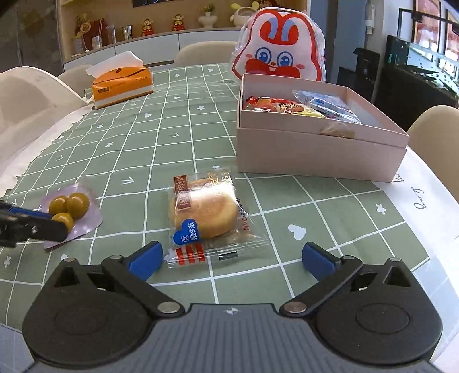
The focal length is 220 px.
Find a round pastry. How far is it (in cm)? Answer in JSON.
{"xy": [214, 209], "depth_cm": 15.9}
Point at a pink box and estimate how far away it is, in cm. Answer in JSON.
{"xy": [274, 143], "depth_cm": 20.2}
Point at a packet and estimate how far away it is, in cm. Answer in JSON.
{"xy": [211, 223], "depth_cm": 15.3}
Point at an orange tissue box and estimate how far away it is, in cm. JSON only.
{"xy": [122, 84], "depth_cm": 42.5}
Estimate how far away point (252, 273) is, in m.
0.143
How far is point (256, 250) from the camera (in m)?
0.156
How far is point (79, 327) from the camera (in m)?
0.037
